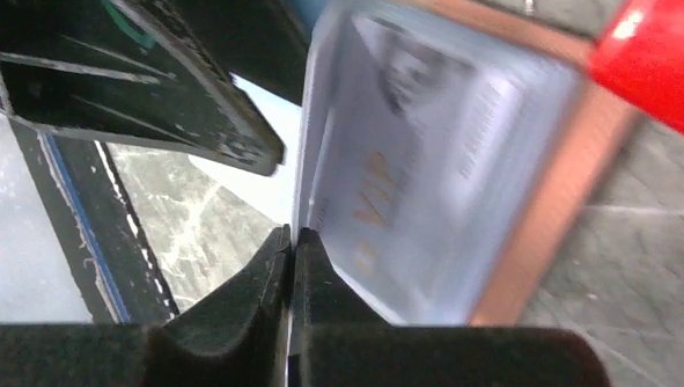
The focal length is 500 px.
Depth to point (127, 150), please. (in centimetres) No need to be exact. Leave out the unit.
28

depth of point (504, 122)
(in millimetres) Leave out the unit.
137

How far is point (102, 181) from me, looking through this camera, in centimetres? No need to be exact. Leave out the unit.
31

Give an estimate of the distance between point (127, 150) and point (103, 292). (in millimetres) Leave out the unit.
119

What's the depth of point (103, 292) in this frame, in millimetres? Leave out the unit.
343

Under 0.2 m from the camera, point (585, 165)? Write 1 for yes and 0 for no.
1

